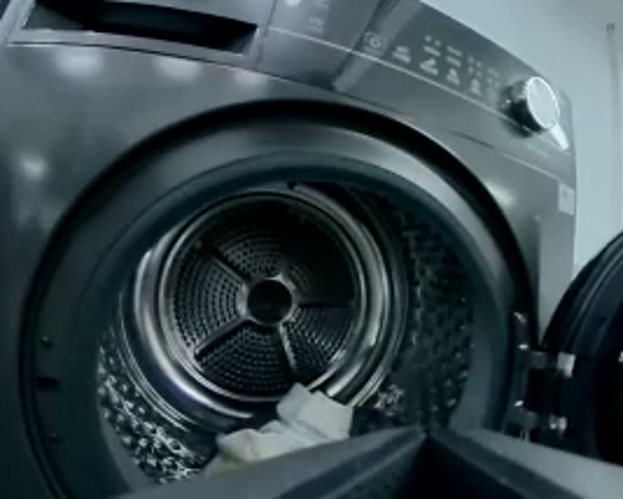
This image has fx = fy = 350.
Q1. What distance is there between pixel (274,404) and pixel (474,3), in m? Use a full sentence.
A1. A straight line from pixel (274,404) to pixel (474,3) would be 1.764 m long.

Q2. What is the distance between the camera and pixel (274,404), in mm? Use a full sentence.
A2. The range from the camera to pixel (274,404) is 716 mm.

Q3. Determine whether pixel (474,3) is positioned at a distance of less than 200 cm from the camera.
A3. yes

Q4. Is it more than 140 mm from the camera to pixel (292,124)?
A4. yes

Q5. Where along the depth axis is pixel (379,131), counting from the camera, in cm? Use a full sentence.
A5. The range from the camera to pixel (379,131) is 27.8 cm.

